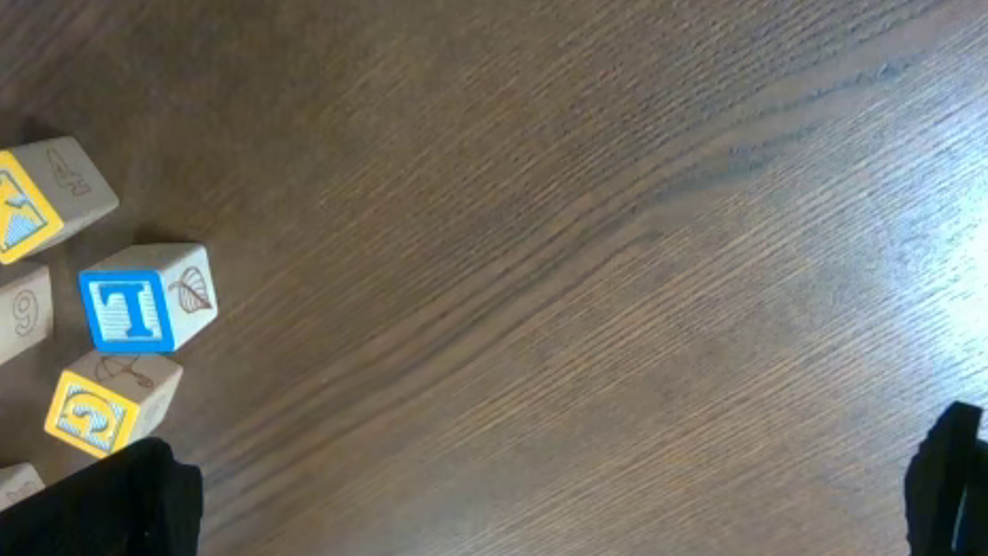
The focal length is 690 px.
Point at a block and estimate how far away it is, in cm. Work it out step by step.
Pixel: (35, 197)
Edge pixels: (4, 151), (61, 242)
Apparent size = √((61 − 4)² + (242 − 151)²) = 107 px
Physical size ≈ 3.3 cm
Distance from the camera = focal length × physical size ÷ apparent size = 690 × 3.3 ÷ 107 = 21.3 cm
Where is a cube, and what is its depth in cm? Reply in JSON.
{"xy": [147, 288], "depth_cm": 23.1}
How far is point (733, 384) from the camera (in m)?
0.258
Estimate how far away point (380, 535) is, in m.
0.291
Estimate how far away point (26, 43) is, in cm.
24.2
